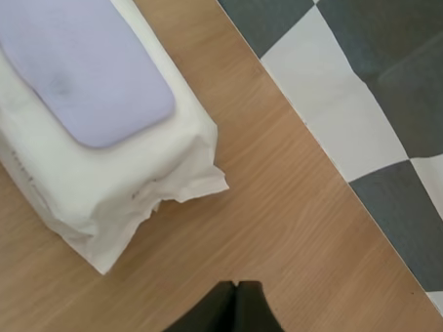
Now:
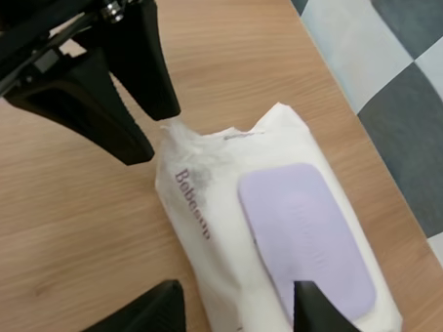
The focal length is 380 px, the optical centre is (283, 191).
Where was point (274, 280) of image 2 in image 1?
[40, 94]
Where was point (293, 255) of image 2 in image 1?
[61, 65]
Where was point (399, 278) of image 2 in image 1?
[231, 100]
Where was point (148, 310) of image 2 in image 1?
on the gripper
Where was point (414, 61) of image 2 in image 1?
out of view
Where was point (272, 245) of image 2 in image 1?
[28, 55]
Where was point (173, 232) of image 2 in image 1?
out of view
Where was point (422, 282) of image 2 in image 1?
[256, 102]
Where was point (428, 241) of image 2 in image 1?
[261, 61]
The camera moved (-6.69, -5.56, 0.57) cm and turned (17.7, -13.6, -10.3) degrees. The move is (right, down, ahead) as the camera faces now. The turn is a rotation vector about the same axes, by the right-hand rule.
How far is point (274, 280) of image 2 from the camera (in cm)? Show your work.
In image 1: (40, 94)
Lens distortion: small
With the camera's turn undone = (40, 94) rotated by (-17.7, 13.6, 10.3) degrees = (167, 189)
Parallax in x = 167 − 274 = -107 px
Pixels from centre = 167 − 283 = -116 px
Depth = (focal length × move right − pixels from centre × move ahead) ÷ parallax = (380 × (-6.69) − (-116) × 0.57) ÷ (-107) = (-2542.2 − (-66.12)) ÷ (-107) = -2476.08 ÷ (-107) = 23.1 cm
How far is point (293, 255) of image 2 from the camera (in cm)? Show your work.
In image 1: (61, 65)
Lens distortion: small
With the camera's turn undone = (61, 65) rotated by (-17.7, 13.6, 10.3) degrees = (190, 168)
Parallax in x = 190 − 293 = -103 px
Pixels from centre = 190 − 283 = -93 px
Depth = (focal length × move right − pixels from centre × move ahead) ÷ parallax = (380 × (-6.69) − (-93) × 0.57) ÷ (-103) = (-2542.2 − (-53.01)) ÷ (-103) = -2489.19 ÷ (-103) = 24.2 cm
